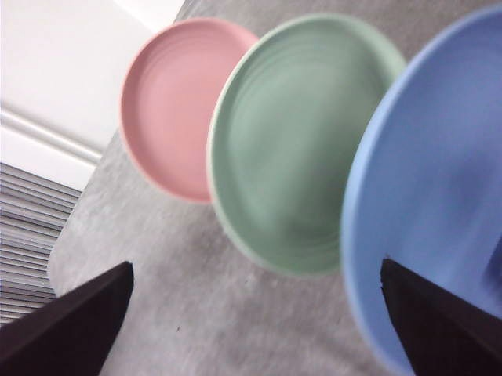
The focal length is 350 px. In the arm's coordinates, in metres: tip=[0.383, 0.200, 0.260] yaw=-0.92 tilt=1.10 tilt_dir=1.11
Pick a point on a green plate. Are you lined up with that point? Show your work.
Green plate: at (300, 97)
Spot straight below the gripper: (346, 305)
Offset right in the picture ≈ -0.027 m
Offset up in the picture ≈ 0.166 m
Picture right, in the arm's axes = (cos(yaw), sin(yaw)) = (cos(-0.92), sin(-0.92)) = (0.606, -0.796)
Picture up, in the arm's axes = (-sin(yaw), cos(yaw)) = (0.796, 0.606)
Move = offset right × picture right + offset up × picture up = -0.027 × (0.606, -0.796) + 0.166 × (0.796, 0.606) = (0.116, 0.122) m
Target = tip + move = (0.383, 0.200) + (0.116, 0.122) = (0.499, 0.322) m
Distance to move = √(0.116² + 0.122²) = 0.168 m
Lined up (within 0.02 m)? 0.168 ≥ 0.02, so no
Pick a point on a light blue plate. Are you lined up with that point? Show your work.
Light blue plate: at (422, 205)
Spot straight below the gripper: (346, 305)
Offset right in the picture ≈ 0.035 m
Offset up in the picture ≈ 0.055 m
Picture right, in the arm's axes = (cos(yaw), sin(yaw)) = (cos(-0.92), sin(-0.92)) = (0.606, -0.796)
Picture up, in the arm's axes = (-sin(yaw), cos(yaw)) = (0.796, 0.606)
Move = offset right × picture right + offset up × picture up = 0.035 × (0.606, -0.796) + 0.055 × (0.796, 0.606) = (0.065, 0.005) m
Target = tip + move = (0.383, 0.200) + (0.065, 0.005) = (0.448, 0.205) m
Distance to move = √(0.065² + 0.005²) = 0.065 m
Lined up (within 0.02 m)? 0.065 ≥ 0.02, so no
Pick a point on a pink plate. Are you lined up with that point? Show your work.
Pink plate: at (176, 77)
Spot straight below the gripper: (346, 305)
Offset right in the picture ≈ -0.168 m
Offset up in the picture ≈ 0.270 m
Picture right, in the arm's axes = (cos(yaw), sin(yaw)) = (cos(-0.92), sin(-0.92)) = (0.606, -0.796)
Picture up, in the arm's axes = (-sin(yaw), cos(yaw)) = (0.796, 0.606)
Move = offset right × picture right + offset up × picture up = -0.168 × (0.606, -0.796) + 0.270 × (0.796, 0.606) = (0.113, 0.297) m
Target = tip + move = (0.383, 0.200) + (0.113, 0.297) = (0.496, 0.497) m
Distance to move = √(0.113² + 0.297²) = 0.318 m
Lined up (within 0.02 m)? 0.318 ≥ 0.02, so no
